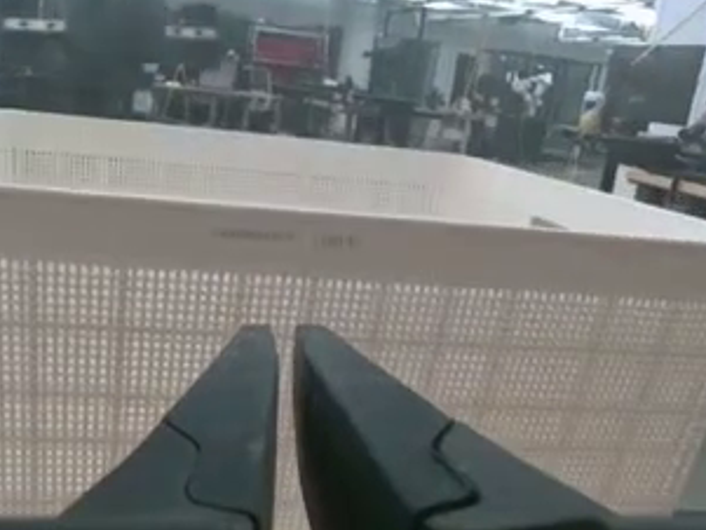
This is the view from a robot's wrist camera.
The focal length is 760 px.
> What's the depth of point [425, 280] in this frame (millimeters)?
about 292 millimeters
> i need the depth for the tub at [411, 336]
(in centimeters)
about 30 centimeters
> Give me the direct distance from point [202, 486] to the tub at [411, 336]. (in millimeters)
about 238 millimeters
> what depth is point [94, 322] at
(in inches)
about 10 inches
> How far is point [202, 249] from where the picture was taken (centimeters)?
about 26 centimeters
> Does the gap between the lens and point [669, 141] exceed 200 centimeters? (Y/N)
Y
